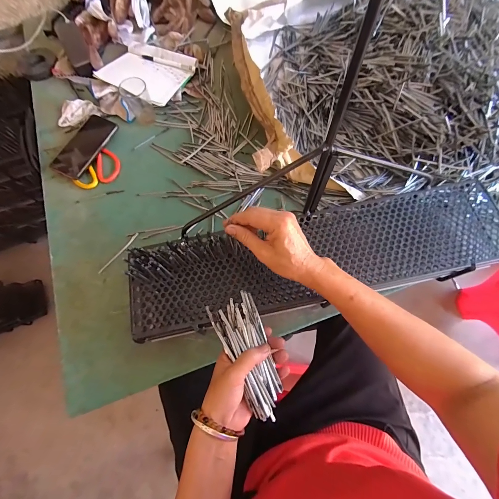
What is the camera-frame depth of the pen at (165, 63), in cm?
64.3
